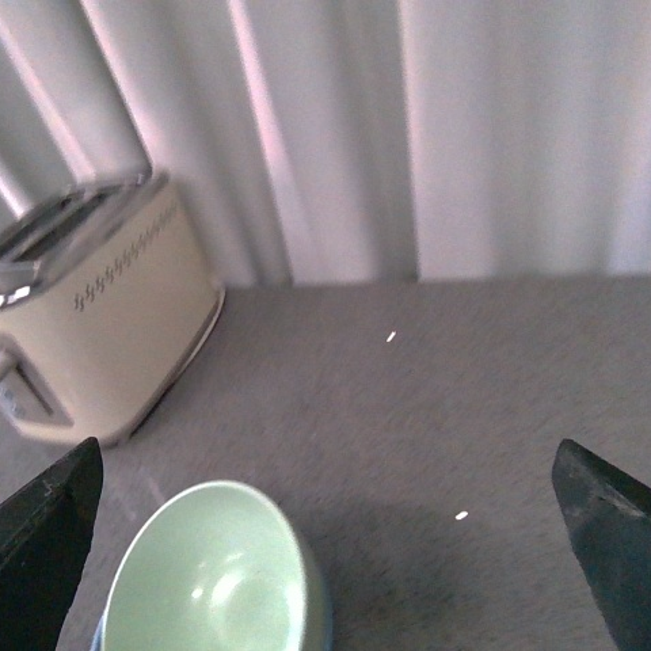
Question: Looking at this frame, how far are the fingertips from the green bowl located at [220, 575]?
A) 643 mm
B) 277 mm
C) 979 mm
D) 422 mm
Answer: B

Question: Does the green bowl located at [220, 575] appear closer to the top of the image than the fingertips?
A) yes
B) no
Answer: B

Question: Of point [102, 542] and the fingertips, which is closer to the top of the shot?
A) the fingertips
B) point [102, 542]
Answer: A

